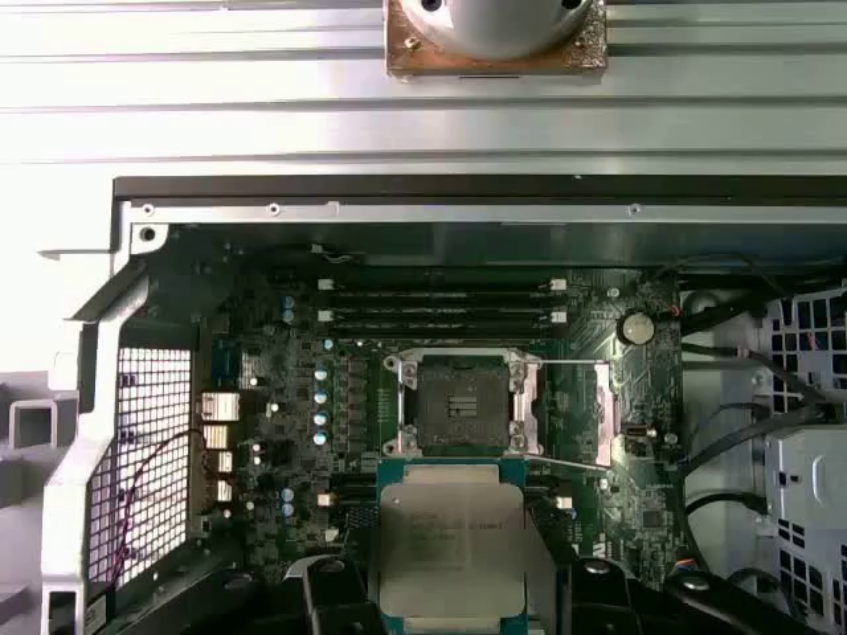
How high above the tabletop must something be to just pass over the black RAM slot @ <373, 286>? 20 mm
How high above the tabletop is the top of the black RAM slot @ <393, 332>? 17 mm
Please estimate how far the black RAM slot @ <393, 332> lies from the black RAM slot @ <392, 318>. 10 mm
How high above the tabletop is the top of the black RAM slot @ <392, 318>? 18 mm
